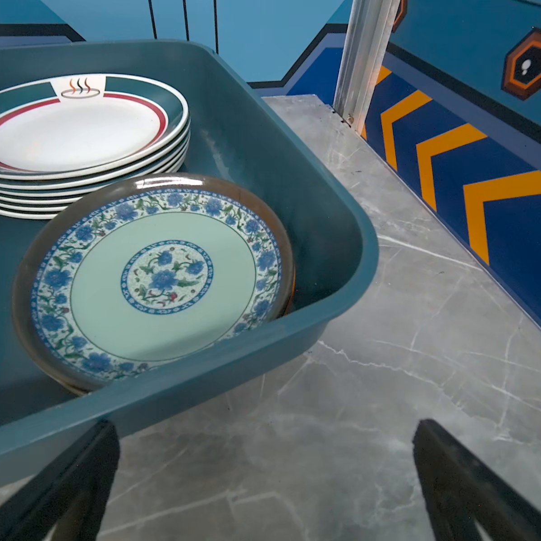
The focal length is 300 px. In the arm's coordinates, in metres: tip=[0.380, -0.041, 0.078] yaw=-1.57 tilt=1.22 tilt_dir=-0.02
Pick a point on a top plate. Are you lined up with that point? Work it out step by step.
Top plate: at (65, 126)
Going straight down, the gripper lands at: (259, 483)
Error right in the image ≈ -0.186 m
Error up in the image ≈ 0.246 m
Image right, in the arm's axes = (cos(yaw), sin(yaw)) = (cos(-1.57), sin(-1.57)) = (0.001, -1.000)
Image up, in the arm's axes = (-sin(yaw), cos(yaw)) = (1.000, 0.001)
Move = error right × image right + error up × image up = -0.186 × (0.001, -1.000) + 0.246 × (1.000, 0.001) = (0.246, 0.186) m
Target = tip + move = (0.380, -0.041) + (0.246, 0.186) = (0.626, 0.145) m
Length of the move = √(0.246² + 0.186²) = 0.308 m
Lined up (within 0.02 m)? 0.308 ≥ 0.02, so no
